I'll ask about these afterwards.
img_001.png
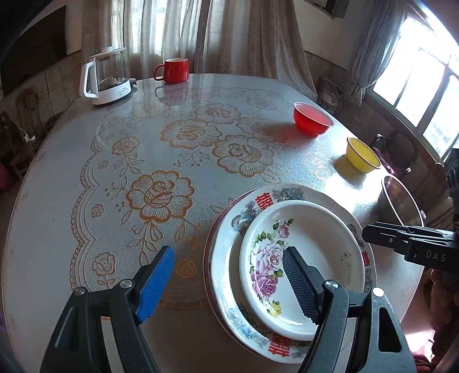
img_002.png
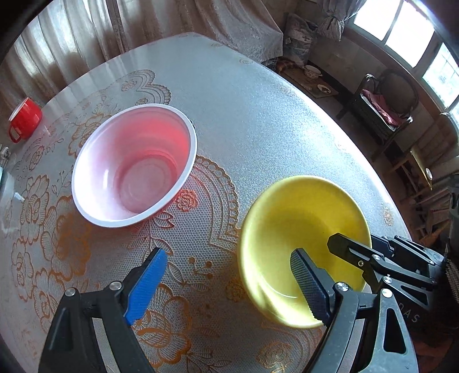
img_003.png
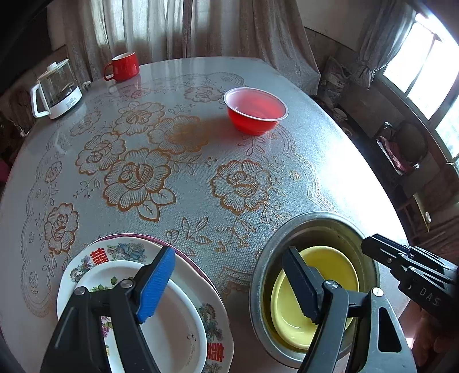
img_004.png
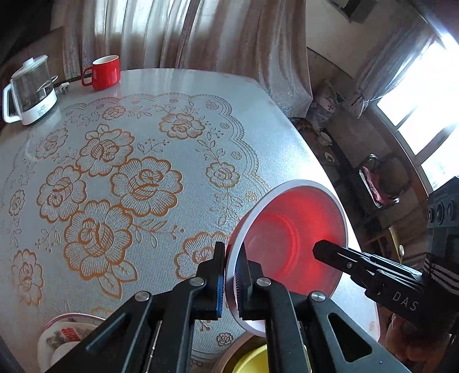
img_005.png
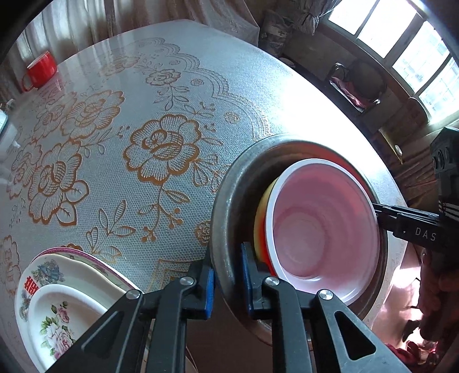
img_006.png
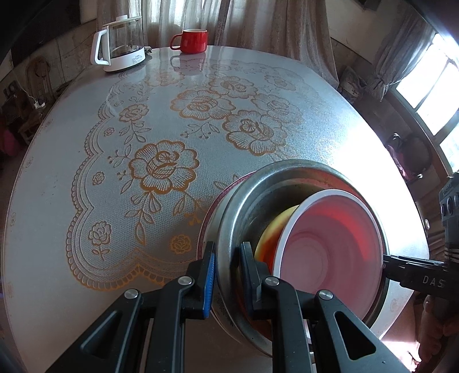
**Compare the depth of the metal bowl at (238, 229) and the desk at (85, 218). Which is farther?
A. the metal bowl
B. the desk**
B.

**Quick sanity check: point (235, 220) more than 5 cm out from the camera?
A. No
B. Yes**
B.

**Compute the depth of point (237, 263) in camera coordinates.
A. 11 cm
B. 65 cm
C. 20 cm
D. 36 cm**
A.

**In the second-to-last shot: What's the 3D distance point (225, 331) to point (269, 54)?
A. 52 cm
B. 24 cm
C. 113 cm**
A.

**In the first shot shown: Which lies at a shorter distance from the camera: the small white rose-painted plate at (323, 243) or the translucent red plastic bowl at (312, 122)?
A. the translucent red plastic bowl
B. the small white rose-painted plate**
B.

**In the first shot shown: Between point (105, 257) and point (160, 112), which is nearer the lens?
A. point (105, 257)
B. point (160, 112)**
A.

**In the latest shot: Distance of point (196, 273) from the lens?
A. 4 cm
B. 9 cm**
B.

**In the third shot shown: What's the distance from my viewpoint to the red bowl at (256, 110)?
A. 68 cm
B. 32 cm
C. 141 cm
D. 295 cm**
B.

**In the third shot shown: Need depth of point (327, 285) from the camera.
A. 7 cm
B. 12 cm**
A.

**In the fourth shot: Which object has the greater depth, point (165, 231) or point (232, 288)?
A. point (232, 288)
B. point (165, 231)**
B.

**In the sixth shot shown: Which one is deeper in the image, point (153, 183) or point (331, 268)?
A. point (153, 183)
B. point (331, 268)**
A.

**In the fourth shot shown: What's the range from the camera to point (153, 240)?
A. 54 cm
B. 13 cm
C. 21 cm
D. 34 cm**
C.

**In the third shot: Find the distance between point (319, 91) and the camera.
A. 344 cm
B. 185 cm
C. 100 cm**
B.

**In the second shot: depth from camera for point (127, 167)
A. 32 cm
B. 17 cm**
B.

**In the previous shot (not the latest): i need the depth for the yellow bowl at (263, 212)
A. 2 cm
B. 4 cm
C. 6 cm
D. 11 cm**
D.

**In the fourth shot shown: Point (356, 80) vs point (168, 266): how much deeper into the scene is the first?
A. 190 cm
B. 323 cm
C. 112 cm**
C.

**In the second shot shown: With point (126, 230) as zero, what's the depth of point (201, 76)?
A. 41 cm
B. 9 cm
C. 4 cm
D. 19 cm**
B.

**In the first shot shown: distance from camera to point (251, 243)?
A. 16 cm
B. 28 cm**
A.

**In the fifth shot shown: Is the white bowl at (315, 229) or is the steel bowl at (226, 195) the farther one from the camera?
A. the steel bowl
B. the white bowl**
B.

